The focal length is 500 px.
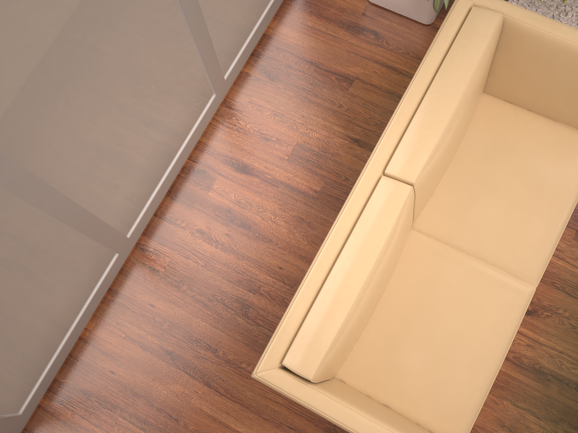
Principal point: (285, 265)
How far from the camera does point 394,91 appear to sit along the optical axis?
2807mm

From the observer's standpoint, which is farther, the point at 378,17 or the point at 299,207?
the point at 378,17

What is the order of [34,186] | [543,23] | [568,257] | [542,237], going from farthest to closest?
1. [568,257]
2. [542,237]
3. [543,23]
4. [34,186]

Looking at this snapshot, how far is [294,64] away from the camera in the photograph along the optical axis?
2.89 m

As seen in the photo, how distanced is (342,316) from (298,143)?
4.46 ft

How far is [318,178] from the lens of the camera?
108 inches

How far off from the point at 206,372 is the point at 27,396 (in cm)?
87

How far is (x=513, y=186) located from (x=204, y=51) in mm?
1574

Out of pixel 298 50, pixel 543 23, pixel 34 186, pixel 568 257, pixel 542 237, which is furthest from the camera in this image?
pixel 298 50

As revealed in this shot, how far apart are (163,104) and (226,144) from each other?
0.55 metres

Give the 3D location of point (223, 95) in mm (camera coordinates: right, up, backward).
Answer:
(-350, 964, -2834)

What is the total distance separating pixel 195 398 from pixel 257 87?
177cm

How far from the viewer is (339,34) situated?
114 inches

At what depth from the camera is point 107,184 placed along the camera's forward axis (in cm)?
221

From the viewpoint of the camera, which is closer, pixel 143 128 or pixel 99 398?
pixel 143 128

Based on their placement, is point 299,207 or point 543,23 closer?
point 543,23

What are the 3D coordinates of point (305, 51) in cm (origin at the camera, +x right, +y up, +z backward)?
(12, 124, -290)

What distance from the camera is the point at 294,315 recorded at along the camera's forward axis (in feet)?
5.88

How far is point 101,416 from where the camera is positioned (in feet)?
8.39

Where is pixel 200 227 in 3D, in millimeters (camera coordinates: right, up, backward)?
(-463, 205, -2726)

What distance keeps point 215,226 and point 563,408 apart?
6.47 feet

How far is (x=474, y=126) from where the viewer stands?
231 centimetres

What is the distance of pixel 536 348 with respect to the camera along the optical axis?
2470mm
